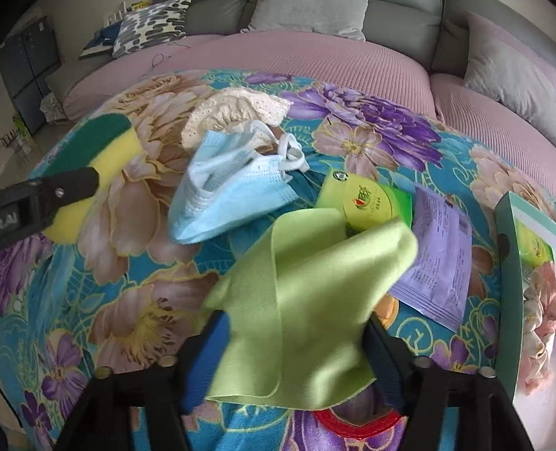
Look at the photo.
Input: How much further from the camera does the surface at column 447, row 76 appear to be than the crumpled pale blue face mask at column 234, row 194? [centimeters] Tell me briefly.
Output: It's 38.1 centimetres deeper.
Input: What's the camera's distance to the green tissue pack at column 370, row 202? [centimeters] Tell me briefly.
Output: About 14.4 centimetres.
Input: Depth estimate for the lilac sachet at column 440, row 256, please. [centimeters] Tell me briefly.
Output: 12.5 centimetres, roughly.
